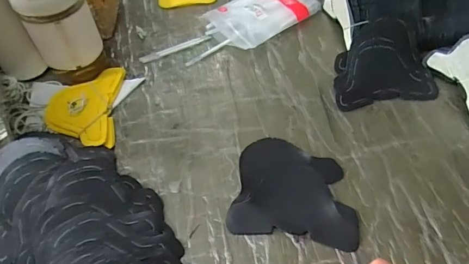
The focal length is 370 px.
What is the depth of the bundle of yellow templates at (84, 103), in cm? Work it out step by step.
Opposite edges: (110, 68), (110, 149)
Physical size ≈ 10.9 cm
Size in the image = 149 - 68 = 81 px
Depth = focal length * physical size / size in the image = 370 * 10.9 / 81 = 49.8 cm
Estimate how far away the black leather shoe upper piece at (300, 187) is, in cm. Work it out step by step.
Opposite edges: (225, 219), (358, 219)
Physical size ≈ 14.9 cm
Size in the image = 358 - 225 = 133 px
Depth = focal length * physical size / size in the image = 370 * 14.9 / 133 = 41.5 cm
